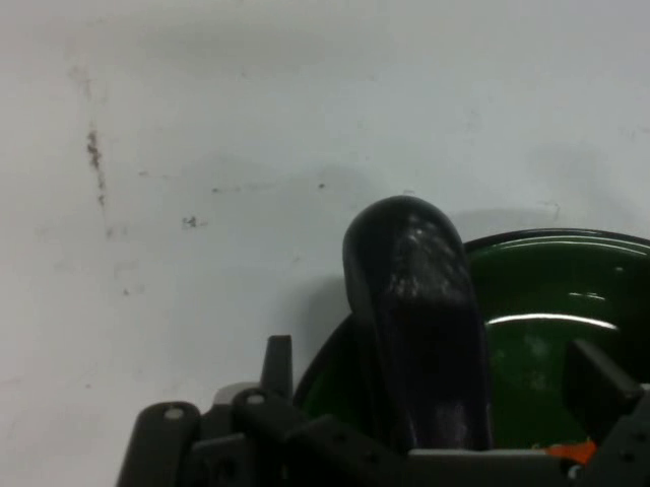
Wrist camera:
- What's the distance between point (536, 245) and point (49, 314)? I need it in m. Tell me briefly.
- Roughly 0.209 m in a straight line.
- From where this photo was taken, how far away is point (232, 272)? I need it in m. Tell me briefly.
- The camera is 0.276 m from point (232, 272).
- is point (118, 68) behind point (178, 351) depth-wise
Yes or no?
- yes
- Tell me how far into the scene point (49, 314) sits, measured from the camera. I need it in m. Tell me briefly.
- Roughly 0.273 m from the viewpoint.
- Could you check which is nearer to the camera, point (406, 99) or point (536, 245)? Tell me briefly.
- That's point (536, 245).
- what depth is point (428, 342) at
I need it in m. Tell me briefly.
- Estimated at 0.201 m.
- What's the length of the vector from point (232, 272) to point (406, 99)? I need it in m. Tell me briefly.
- My estimate is 0.119 m.
